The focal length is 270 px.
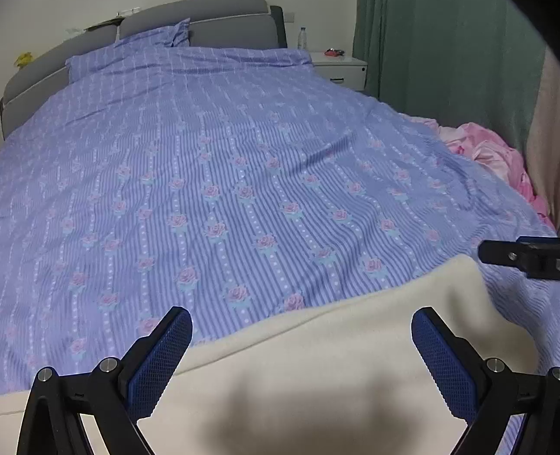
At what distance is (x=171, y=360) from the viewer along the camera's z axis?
87mm

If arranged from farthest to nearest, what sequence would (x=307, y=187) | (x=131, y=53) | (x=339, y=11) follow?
(x=339, y=11) → (x=131, y=53) → (x=307, y=187)

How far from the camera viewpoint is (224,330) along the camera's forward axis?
229mm

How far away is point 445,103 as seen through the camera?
3.341ft

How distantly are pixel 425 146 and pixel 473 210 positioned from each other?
17.8 cm

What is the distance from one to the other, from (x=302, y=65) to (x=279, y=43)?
0.429m

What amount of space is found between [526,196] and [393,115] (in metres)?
0.669

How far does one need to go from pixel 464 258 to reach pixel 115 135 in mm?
715

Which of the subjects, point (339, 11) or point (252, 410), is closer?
point (252, 410)

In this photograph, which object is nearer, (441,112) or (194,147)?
(194,147)

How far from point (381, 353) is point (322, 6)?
2.021 meters

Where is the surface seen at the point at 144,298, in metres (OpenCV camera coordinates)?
(-0.145, 0.073, 0.251)

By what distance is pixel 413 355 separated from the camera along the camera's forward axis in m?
0.197

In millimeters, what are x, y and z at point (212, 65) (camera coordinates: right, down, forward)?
(-290, -660, 922)

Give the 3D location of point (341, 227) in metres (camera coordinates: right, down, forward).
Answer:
(0.072, 0.000, 0.312)

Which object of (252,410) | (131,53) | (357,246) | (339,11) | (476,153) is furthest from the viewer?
(339,11)

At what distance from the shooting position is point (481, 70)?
0.752 m

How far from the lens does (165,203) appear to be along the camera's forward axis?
350 mm

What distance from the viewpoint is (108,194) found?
0.368 meters

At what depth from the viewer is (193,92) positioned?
72.2 cm

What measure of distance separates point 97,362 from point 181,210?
216 millimetres

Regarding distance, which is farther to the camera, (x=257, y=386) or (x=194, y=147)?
(x=194, y=147)

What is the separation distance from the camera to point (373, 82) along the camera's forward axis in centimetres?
149.5
